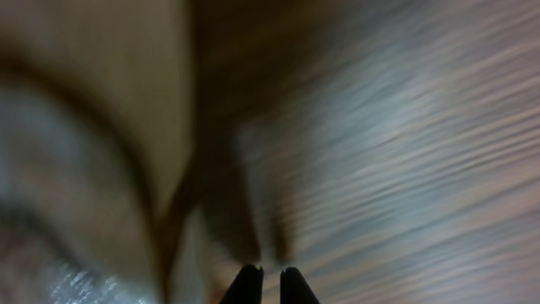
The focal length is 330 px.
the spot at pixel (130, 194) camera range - 7.9 cm
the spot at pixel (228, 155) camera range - 7.4 cm
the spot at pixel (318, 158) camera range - 7.6 cm
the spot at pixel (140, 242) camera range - 8.9 cm
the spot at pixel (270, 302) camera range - 11.7 cm
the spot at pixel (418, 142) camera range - 7.4 cm
